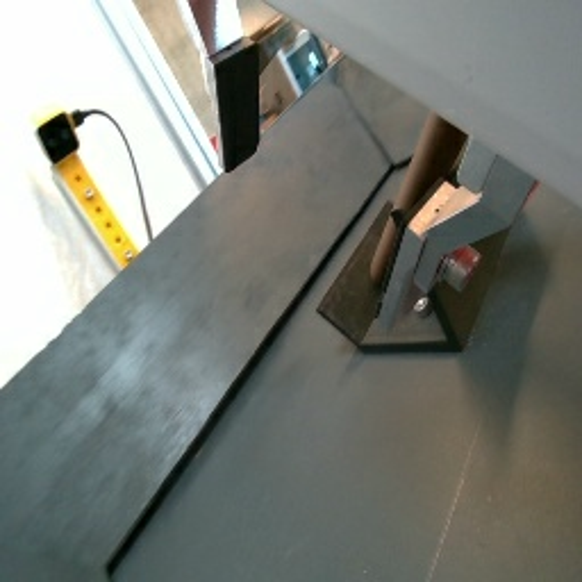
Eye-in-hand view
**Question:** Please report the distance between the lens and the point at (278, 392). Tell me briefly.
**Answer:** Estimated at 12.5in.

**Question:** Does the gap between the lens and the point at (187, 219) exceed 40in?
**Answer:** No

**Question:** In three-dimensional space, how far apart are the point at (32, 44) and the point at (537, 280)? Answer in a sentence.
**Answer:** That's roughly 25.4in.

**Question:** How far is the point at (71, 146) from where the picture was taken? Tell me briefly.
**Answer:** Estimated at 18.5in.

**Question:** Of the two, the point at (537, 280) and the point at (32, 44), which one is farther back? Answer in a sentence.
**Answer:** The more distant is the point at (32, 44).

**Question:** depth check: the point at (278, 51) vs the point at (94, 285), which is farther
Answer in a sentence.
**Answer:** The point at (278, 51) is the farther one.

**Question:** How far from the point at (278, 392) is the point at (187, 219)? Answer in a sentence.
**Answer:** The distance is about 10.1in.

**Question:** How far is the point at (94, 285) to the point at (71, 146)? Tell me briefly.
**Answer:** Estimated: 5.9in.

